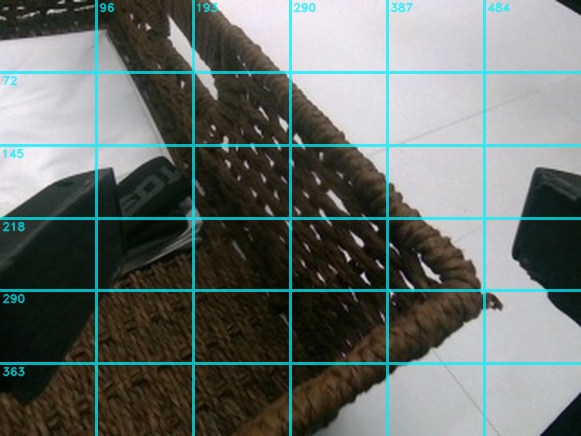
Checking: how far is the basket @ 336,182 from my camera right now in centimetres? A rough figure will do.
14 cm
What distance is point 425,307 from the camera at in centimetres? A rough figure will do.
10 cm
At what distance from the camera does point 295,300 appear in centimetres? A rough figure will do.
20 cm
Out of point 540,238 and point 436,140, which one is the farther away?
point 436,140
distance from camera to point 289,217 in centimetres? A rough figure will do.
17 cm
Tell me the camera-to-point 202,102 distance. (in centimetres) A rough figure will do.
22 cm
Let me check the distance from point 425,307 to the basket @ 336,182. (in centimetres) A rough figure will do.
6 cm
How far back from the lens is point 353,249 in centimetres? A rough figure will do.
14 cm
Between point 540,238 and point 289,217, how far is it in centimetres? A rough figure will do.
10 cm
